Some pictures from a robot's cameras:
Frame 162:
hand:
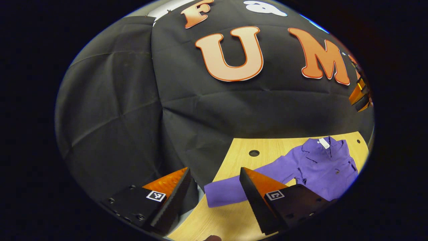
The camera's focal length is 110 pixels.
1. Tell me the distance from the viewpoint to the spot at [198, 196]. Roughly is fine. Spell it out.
eighty centimetres
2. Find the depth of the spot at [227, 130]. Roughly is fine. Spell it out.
sixty-six centimetres
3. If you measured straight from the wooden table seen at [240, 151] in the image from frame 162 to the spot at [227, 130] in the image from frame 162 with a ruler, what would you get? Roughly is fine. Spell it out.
seventeen centimetres
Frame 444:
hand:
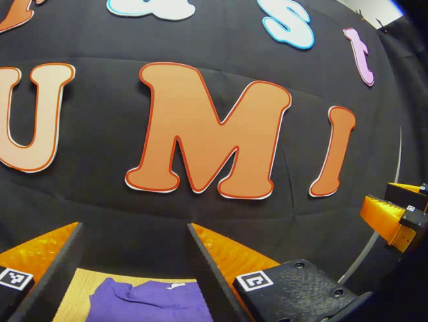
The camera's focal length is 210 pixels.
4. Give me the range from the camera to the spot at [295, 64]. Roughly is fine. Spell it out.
fifty-one centimetres
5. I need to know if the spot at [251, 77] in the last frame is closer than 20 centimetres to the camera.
no
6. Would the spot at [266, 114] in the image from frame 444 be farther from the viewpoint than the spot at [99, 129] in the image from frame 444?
yes
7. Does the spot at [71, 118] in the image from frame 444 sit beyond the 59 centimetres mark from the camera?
no
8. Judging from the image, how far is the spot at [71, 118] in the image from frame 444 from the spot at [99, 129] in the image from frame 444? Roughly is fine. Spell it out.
eight centimetres
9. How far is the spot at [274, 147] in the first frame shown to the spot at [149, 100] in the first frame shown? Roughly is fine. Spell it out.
seventy-six centimetres
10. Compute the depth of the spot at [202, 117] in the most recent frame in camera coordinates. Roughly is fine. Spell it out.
forty-five centimetres
